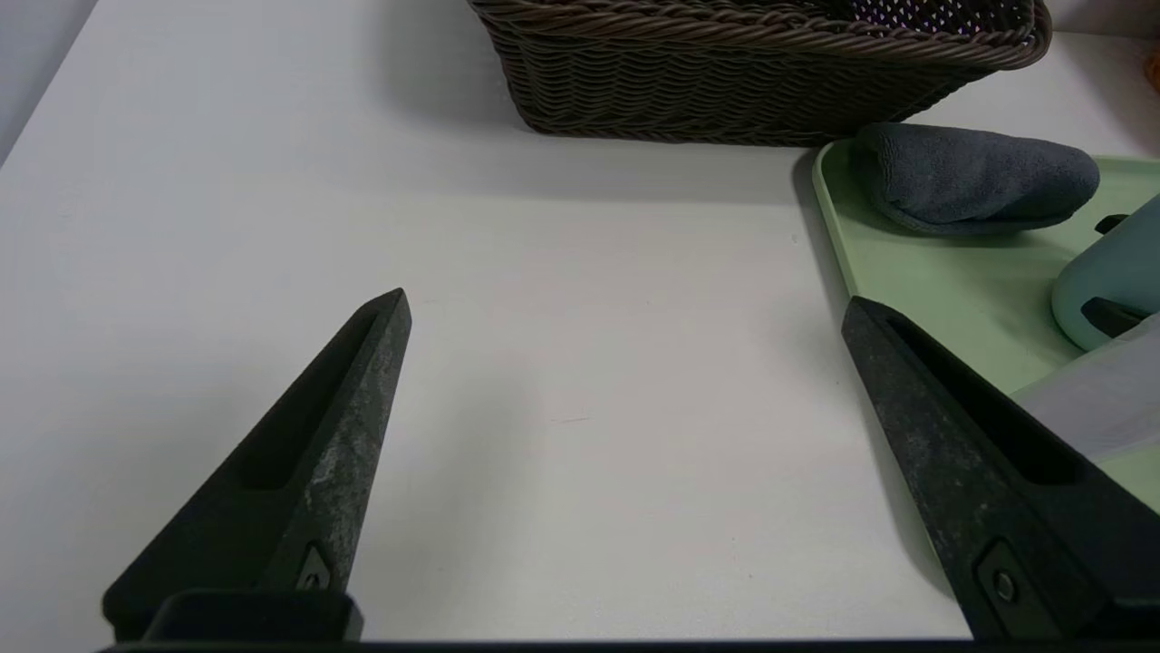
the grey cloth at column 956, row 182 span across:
0.06 meters.
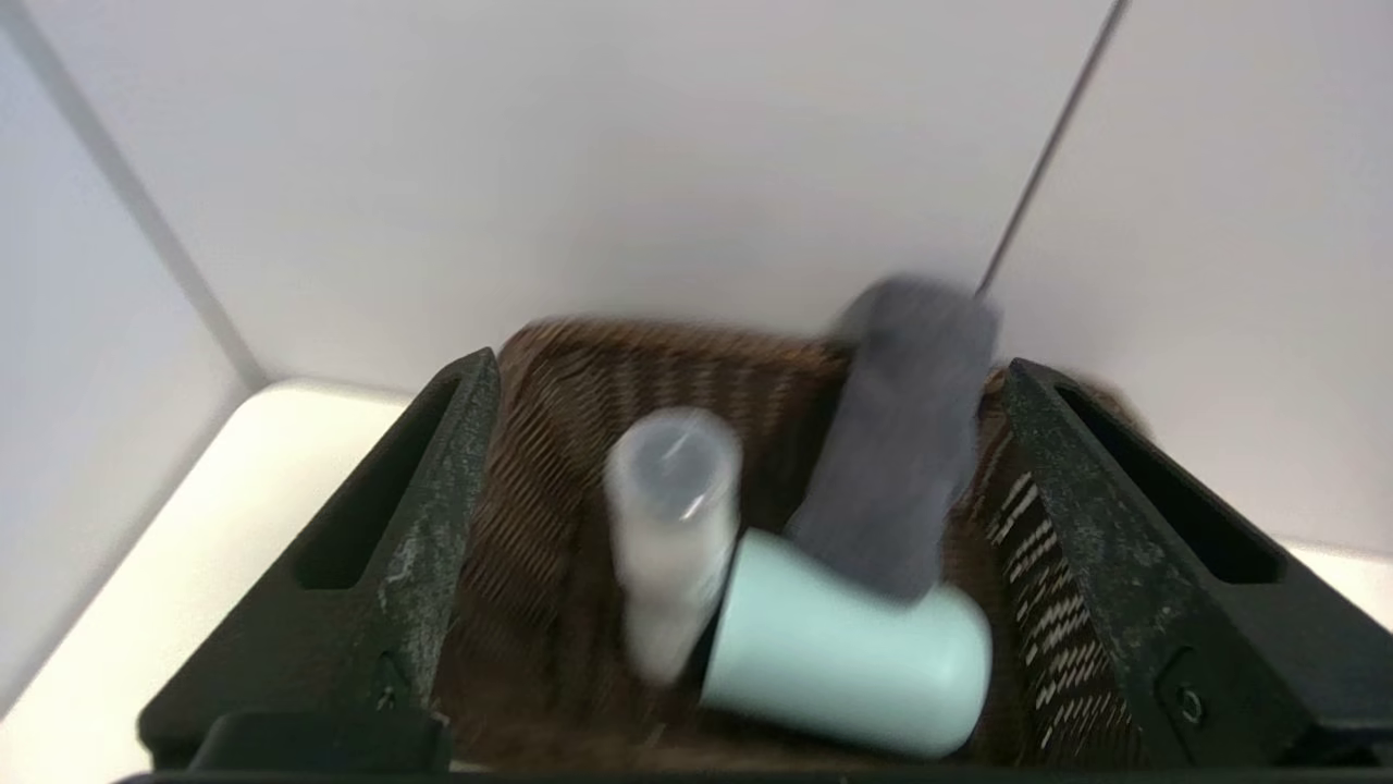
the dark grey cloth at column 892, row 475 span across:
0.06 meters.
